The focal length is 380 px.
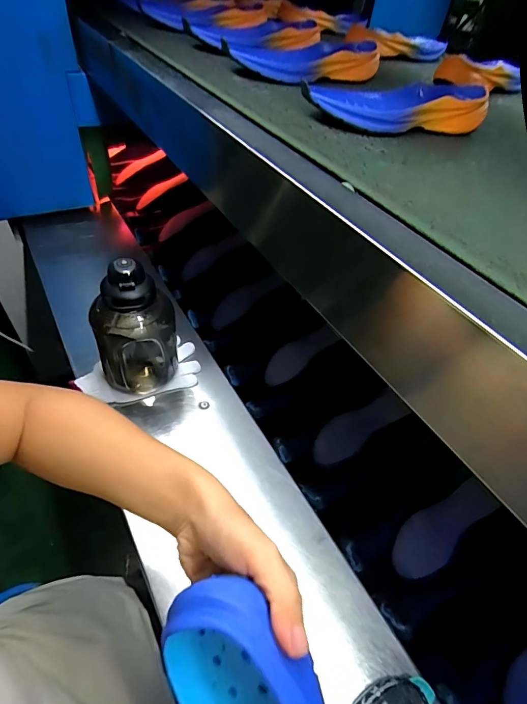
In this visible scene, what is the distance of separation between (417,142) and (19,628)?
0.674 m

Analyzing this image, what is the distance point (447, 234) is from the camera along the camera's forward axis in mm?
309

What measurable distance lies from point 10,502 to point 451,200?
4.308 ft

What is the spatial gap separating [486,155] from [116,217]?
82.6 cm

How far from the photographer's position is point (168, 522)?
0.268 meters

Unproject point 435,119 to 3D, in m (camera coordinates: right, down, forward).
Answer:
(0.214, -0.288, 0.472)

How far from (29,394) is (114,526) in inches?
40.19

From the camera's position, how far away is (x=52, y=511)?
1.137 m

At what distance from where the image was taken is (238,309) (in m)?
0.825

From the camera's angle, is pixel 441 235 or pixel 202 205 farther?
pixel 202 205

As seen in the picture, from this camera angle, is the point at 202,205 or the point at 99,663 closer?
the point at 99,663

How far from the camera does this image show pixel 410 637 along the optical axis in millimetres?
491

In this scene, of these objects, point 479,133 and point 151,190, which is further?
point 151,190

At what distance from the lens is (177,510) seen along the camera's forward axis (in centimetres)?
26.3

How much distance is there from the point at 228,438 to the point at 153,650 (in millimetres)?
279

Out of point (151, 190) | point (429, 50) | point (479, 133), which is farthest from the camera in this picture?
point (151, 190)

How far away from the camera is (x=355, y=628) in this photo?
460mm

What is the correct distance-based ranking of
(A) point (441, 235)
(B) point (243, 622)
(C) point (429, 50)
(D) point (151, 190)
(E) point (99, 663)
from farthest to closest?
(D) point (151, 190) → (C) point (429, 50) → (E) point (99, 663) → (A) point (441, 235) → (B) point (243, 622)

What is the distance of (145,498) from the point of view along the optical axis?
0.274 metres

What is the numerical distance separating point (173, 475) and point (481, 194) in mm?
386

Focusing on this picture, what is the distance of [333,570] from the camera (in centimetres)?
49.7

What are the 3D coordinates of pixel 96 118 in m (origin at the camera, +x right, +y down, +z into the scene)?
(-0.333, -0.463, 0.756)

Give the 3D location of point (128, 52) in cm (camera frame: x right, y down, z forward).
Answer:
(-20.0, -44.5, 56.6)
